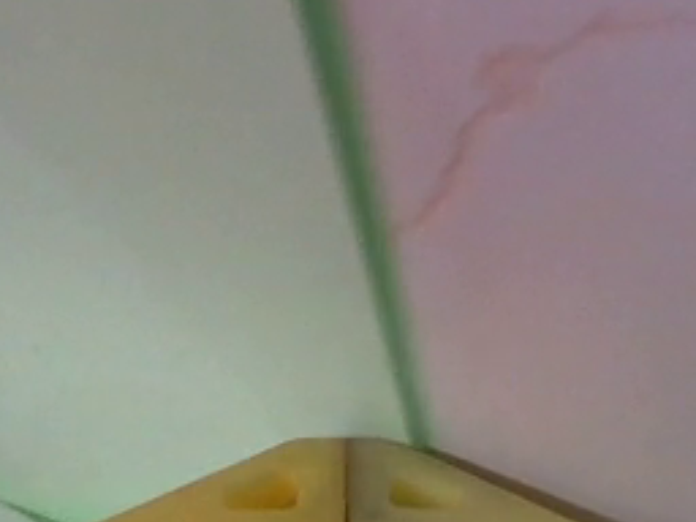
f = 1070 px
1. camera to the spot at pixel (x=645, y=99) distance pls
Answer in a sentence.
The range from the camera to the spot at pixel (x=645, y=99) is 2.6in.
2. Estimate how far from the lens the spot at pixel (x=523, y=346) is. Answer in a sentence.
Relative to the camera, the spot at pixel (x=523, y=346) sits at a depth of 3.2in.
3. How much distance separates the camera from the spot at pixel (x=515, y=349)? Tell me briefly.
The depth of the spot at pixel (x=515, y=349) is 3.2in.
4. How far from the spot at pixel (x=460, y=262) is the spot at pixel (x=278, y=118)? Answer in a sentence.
The estimated distance from the spot at pixel (x=460, y=262) to the spot at pixel (x=278, y=118) is 0.8in.
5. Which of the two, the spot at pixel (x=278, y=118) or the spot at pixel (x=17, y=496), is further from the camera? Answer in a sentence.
Of the pair the spot at pixel (x=278, y=118) and the spot at pixel (x=17, y=496), the one farther out is the spot at pixel (x=17, y=496).
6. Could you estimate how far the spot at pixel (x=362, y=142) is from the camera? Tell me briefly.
The spot at pixel (x=362, y=142) is at a depth of 3.4in.
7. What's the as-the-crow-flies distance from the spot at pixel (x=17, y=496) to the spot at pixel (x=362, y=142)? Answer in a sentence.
Taking depth into account, the spot at pixel (x=17, y=496) and the spot at pixel (x=362, y=142) are 4.0in apart.
